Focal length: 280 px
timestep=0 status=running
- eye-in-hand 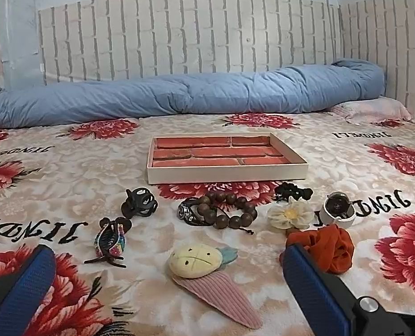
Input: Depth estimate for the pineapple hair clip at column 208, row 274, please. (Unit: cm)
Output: 27.0 centimetres
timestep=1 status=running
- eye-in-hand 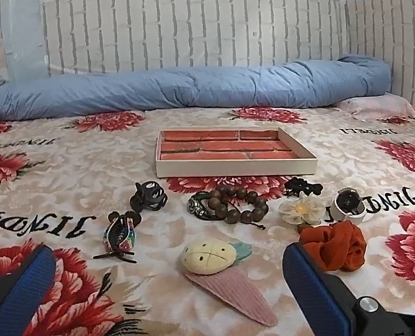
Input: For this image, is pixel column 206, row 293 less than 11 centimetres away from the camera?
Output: no
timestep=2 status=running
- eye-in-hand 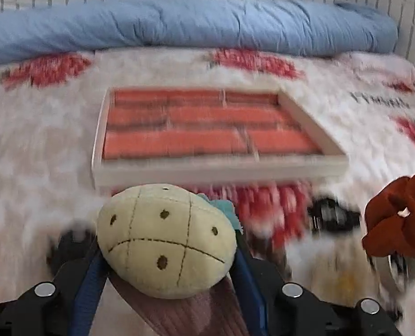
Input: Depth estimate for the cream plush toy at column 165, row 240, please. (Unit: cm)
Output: 9.2 centimetres
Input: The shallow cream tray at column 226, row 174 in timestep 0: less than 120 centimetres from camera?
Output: yes
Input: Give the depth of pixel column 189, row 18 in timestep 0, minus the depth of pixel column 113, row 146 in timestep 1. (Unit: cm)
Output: 67.8 centimetres
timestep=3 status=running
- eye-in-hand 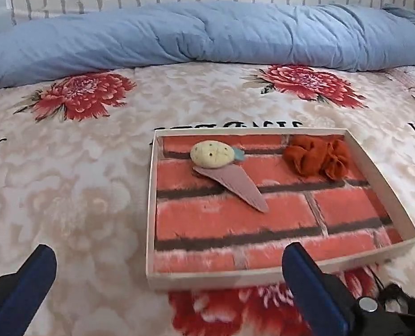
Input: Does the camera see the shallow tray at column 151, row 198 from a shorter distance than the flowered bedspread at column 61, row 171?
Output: yes
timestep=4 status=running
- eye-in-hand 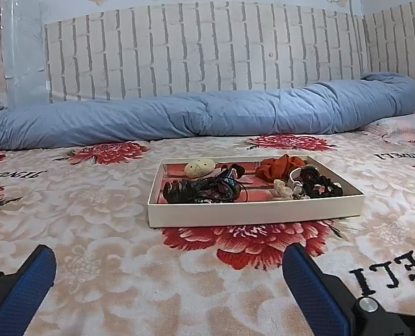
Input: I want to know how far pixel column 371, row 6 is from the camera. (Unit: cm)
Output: 119.2 centimetres
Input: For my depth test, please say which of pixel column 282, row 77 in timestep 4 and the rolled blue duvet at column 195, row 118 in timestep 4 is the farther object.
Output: pixel column 282, row 77 in timestep 4
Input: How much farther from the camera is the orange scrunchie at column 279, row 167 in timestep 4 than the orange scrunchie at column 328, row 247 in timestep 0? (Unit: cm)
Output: 25.5 centimetres
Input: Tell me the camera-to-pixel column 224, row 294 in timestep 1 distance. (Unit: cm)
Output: 24.3 centimetres
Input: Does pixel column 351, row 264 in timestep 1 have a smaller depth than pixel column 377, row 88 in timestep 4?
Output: yes
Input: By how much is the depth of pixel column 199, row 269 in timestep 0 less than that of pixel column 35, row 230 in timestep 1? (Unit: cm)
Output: 7.0 centimetres
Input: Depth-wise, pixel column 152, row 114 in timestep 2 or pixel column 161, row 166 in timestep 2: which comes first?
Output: pixel column 161, row 166 in timestep 2
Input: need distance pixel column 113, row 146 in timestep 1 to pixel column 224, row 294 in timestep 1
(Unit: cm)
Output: 52.7 centimetres
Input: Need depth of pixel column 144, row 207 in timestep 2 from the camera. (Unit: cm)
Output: 10.0 centimetres
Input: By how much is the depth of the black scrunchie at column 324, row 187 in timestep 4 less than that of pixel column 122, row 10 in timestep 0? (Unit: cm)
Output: 83.7 centimetres
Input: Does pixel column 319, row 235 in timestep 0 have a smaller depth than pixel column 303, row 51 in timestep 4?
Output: yes
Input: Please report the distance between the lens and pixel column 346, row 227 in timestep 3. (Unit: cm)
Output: 31.6 centimetres
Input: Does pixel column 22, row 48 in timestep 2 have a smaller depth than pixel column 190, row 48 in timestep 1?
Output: yes
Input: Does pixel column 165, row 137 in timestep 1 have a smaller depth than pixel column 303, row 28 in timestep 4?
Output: yes
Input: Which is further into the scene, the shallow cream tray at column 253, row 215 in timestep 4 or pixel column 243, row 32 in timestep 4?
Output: pixel column 243, row 32 in timestep 4
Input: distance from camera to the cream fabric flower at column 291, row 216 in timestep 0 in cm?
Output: 38.7 centimetres
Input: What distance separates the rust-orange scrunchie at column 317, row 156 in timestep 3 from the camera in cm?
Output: 37.2 centimetres
